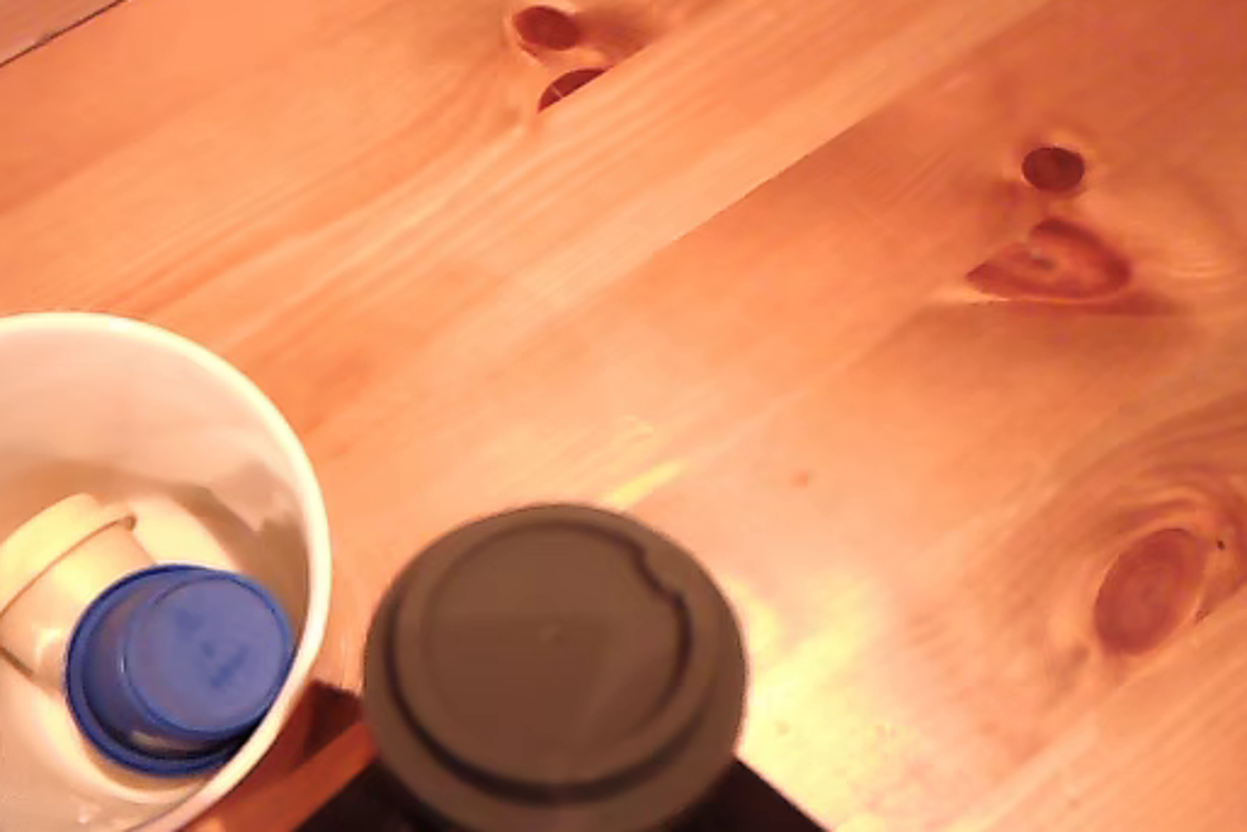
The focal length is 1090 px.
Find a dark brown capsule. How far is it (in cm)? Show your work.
Location: (559, 677)
Opposite edges: (363, 709), (742, 650)
Span in pixels = √((742 - 363)² + (709 - 650)²) = 384 px
True span ≈ 3.1 cm
Distance from the camera = focal length × true span / span in pixels = 1090 × 3.1 / 384 = 8.8 cm
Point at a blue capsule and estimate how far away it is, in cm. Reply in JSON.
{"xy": [178, 665], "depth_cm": 15.4}
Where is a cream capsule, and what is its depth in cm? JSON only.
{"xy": [49, 583], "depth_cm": 19.1}
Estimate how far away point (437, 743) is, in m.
0.083
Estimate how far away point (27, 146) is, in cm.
26.0
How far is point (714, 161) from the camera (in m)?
0.266
